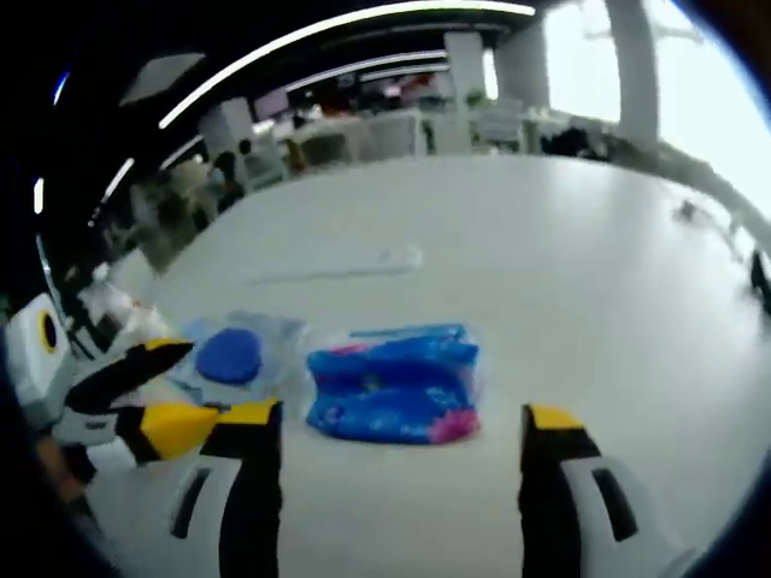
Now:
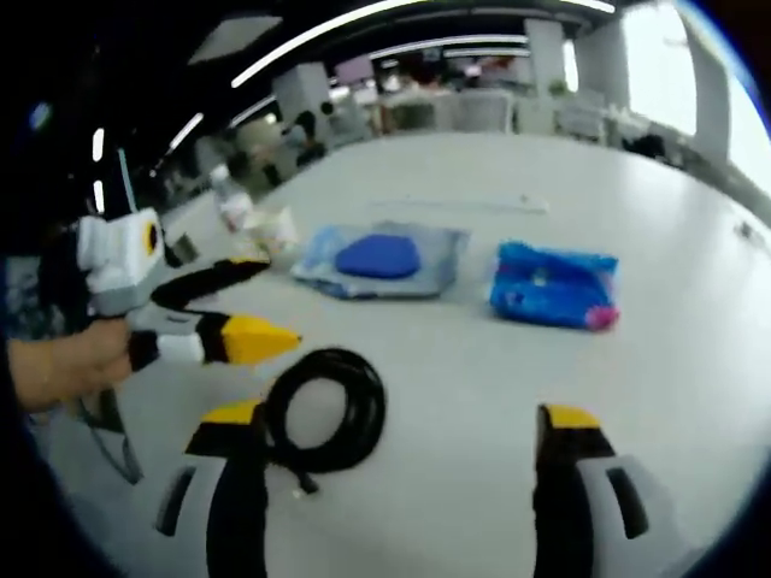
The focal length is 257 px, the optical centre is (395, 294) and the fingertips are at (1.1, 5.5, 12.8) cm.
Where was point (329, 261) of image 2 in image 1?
[192, 362]
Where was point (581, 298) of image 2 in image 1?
[424, 403]
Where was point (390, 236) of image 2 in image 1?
[240, 330]
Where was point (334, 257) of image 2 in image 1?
[196, 356]
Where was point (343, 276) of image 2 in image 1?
[202, 379]
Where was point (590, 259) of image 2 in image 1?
[435, 351]
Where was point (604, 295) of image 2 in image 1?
[459, 395]
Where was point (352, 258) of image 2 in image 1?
[206, 359]
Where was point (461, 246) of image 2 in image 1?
[293, 341]
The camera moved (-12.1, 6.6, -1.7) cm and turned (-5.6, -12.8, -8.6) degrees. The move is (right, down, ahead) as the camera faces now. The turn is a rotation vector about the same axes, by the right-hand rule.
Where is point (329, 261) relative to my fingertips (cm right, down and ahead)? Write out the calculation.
Same point in image 1: (192, 362)
Lens distortion: too large to triangulate
Estimated depth ~ 32.1 cm
Right of the camera ~ -8.5 cm
Down from the camera ~ -4.2 cm
From the fingertips = (right, down, depth) - fingertips = (-8.5, -4.2, 32.1) - (1.1, 5.5, 12.8) = (-9.6, -9.7, 19.3) cm
Would closing now pinch that exact spot? no
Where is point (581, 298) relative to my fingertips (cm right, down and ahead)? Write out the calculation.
Same point in image 1: (424, 403)
Lens distortion: too large to triangulate
Estimated depth ~ 19.2 cm
Right of the camera ~ 17.1 cm
Down from the camera ~ 0.4 cm
From the fingertips = (right, down, depth) - fingertips = (17.1, 0.4, 19.2) - (1.1, 5.5, 12.8) = (16.0, -5.1, 6.4) cm
Would closing now pinch that exact spot? no
